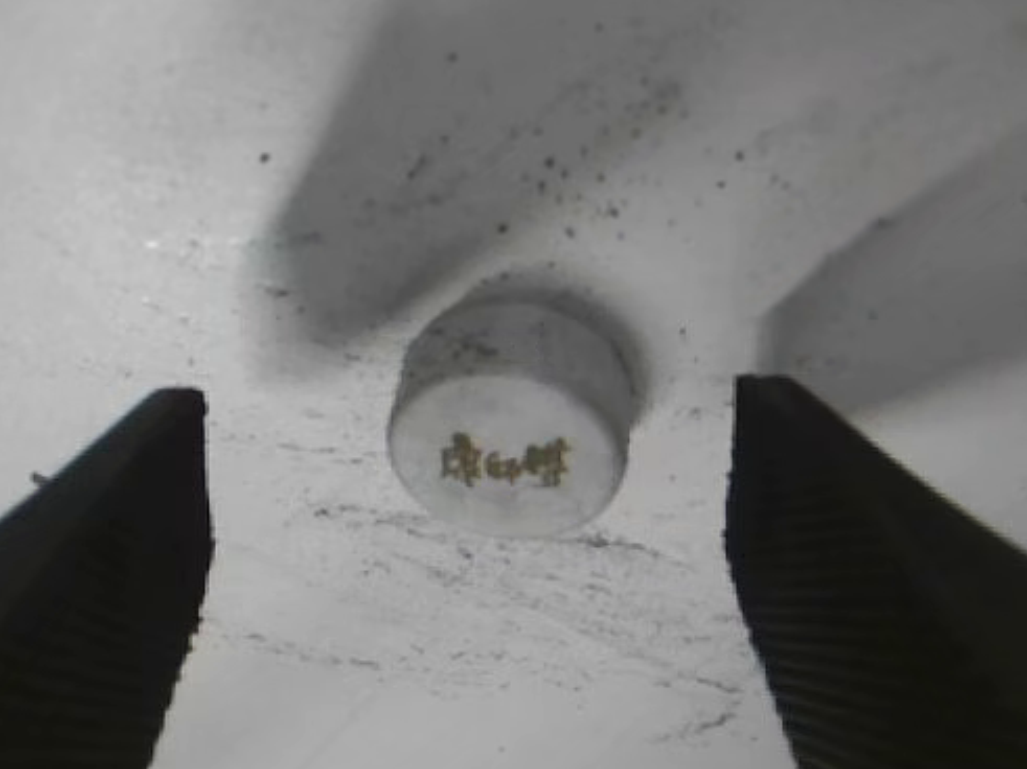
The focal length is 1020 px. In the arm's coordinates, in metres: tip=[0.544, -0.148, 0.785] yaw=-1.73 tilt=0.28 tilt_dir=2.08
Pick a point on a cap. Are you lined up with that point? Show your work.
Cap: at (513, 414)
Spot straight below the gripper: (472, 461)
Offset right in the picture ≈ 0.005 m
Offset up in the picture ≈ 0.008 m
Picture right, in the arm's axes = (cos(yaw), sin(yaw)) = (cos(-1.73), sin(-1.73)) = (-0.159, -0.987)
Picture up, in the arm's axes = (-sin(yaw), cos(yaw)) = (0.987, -0.159)
Move = offset right × picture right + offset up × picture up = 0.005 × (-0.159, -0.987) + 0.008 × (0.987, -0.159) = (0.007, -0.006) m
Goal = tip + move = (0.544, -0.148) + (0.007, -0.006) = (0.551, -0.154) m
Distance to move = √(0.007² + (-0.006)²) = 0.009 m
Lined up (within 0.02 m)? 0.009 < 0.02, so yes
